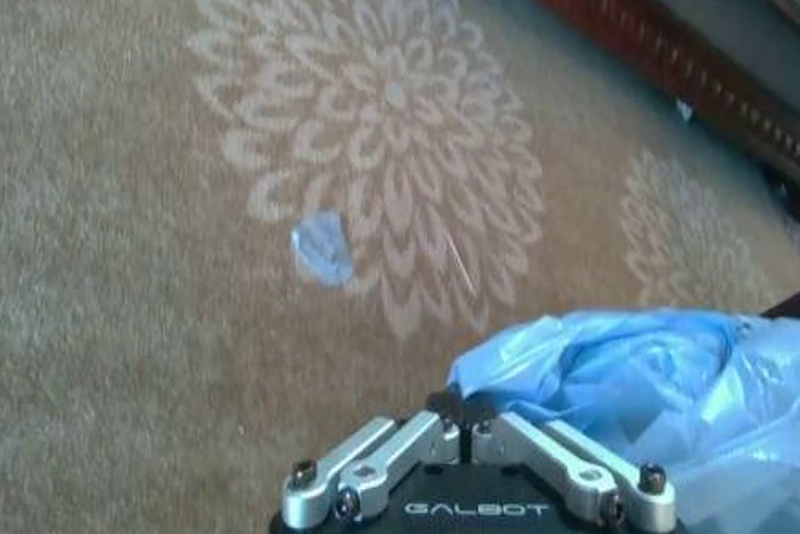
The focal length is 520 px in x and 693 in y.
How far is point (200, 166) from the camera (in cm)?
43.3
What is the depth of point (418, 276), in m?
0.518
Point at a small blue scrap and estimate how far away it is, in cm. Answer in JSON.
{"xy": [319, 244], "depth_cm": 46.9}
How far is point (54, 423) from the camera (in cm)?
31.7
